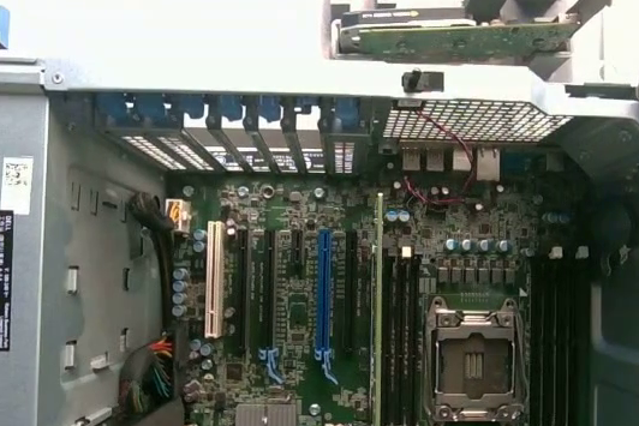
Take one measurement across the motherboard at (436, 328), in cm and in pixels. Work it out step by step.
Actual size ≈ 30.5 cm
Edges: (186, 328), (583, 328)
Apparent size = 583 - 186 = 397 px
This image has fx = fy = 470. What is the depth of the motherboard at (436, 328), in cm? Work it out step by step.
Depth = focal length * actual size / apparent size = 470 * 30.5 / 397 = 36.1 cm
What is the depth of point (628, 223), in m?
0.32
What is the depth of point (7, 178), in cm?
21.4
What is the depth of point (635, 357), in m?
0.31
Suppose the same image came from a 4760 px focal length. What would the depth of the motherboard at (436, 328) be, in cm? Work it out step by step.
Depth = focal length * actual size / apparent size = 4760 * 30.5 / 397 = 365.7 cm
